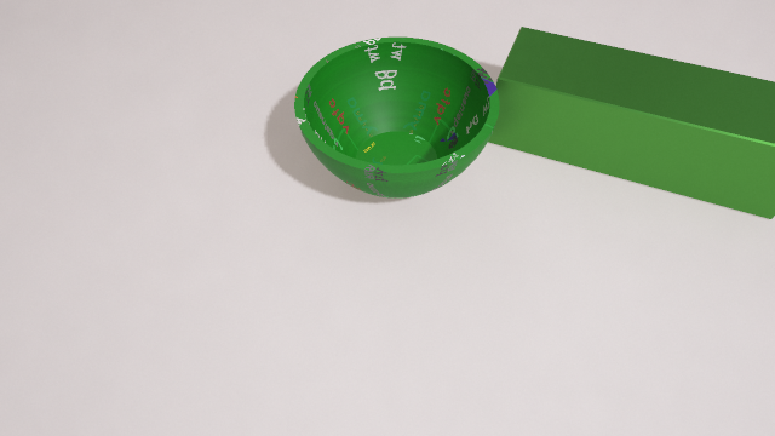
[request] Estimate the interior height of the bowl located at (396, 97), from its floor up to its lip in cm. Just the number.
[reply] 4
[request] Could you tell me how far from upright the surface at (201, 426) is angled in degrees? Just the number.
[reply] 90
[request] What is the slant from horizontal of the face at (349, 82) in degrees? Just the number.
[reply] 67
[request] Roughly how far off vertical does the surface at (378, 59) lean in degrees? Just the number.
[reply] 15
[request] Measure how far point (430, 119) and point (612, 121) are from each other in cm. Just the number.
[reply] 9
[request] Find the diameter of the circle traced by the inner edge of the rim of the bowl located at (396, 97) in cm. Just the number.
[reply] 9
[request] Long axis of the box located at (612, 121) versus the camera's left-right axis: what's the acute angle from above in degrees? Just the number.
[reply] 22
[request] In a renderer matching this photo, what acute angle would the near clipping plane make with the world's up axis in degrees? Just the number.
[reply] 52
